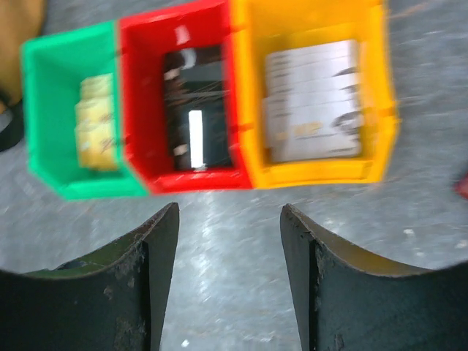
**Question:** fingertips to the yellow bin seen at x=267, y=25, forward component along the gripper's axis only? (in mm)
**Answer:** Approximately 226 millimeters.

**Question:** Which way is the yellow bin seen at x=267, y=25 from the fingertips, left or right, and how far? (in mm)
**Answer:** Right 41 millimeters.

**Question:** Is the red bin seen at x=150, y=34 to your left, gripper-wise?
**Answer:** Yes.

